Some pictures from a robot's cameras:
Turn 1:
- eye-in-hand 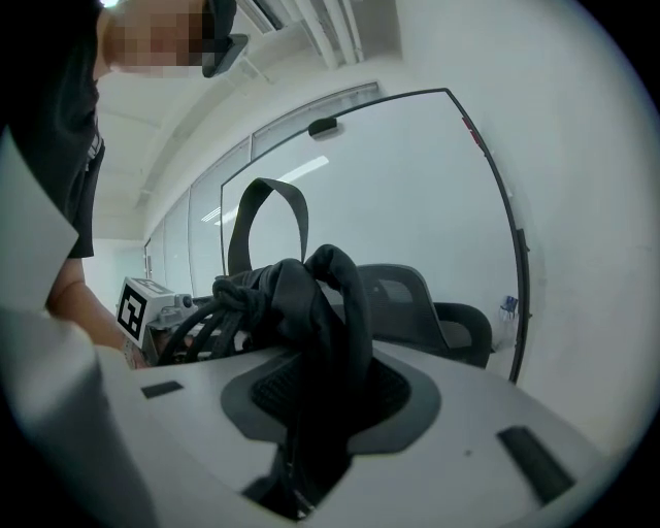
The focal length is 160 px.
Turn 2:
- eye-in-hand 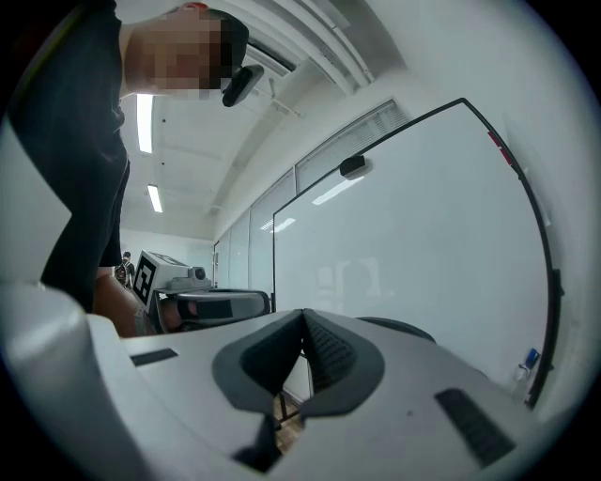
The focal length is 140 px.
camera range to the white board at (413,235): 35 centimetres
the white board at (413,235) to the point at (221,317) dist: 47 centimetres
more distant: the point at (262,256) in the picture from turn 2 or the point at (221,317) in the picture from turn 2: the point at (262,256) in the picture from turn 2
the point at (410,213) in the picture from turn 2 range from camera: 36 centimetres
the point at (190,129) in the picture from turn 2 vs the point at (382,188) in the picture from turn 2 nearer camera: the point at (382,188) in the picture from turn 2
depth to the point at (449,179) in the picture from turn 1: 35 centimetres
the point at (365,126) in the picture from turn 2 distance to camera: 84 centimetres
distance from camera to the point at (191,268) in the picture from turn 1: 141 centimetres
